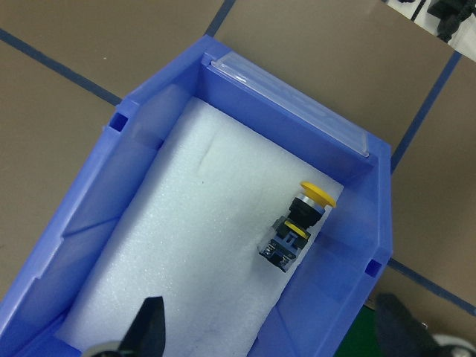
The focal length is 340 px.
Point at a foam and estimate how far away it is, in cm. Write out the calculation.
Pixel: (219, 184)
Edges: (123, 215), (275, 303)
Size in the image = √((275 - 123)² + (303 - 215)²) = 176 px
Actual size ≈ 16.7 cm
Distance = focal length × actual size / size in the image = 340 × 16.7 / 176 = 32.3 cm
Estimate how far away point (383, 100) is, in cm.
36.9
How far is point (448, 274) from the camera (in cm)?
37.5
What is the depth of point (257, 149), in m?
0.332
